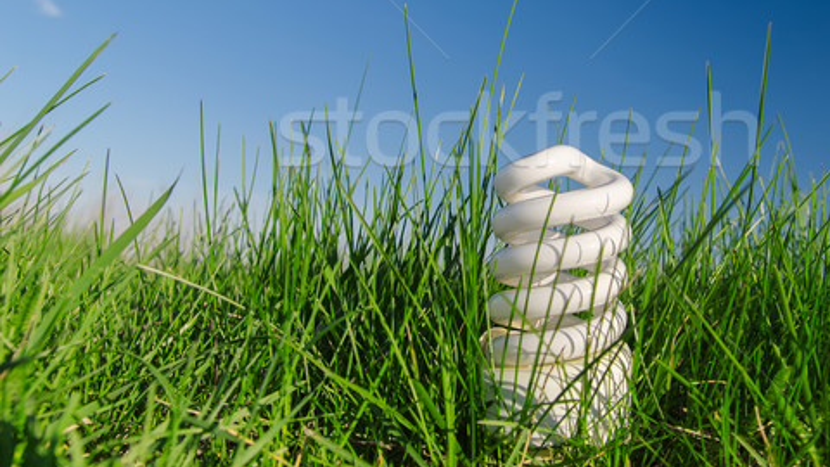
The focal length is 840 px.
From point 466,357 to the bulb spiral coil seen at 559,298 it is 0.040 m.
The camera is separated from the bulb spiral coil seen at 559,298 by 0.308 m.
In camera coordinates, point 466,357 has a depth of 0.308 m.
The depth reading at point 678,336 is 0.351 m.
